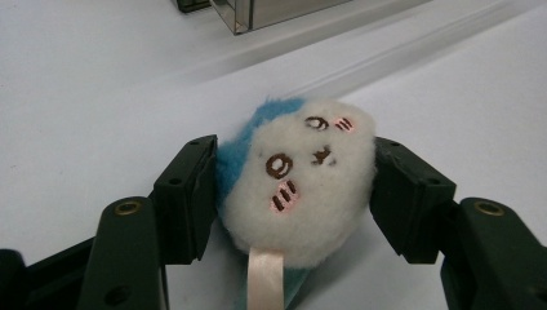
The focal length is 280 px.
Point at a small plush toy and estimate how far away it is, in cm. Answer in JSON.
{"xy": [294, 164], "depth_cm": 7.6}
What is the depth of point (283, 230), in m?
0.071
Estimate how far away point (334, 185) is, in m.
0.075
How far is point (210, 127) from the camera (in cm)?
12.9
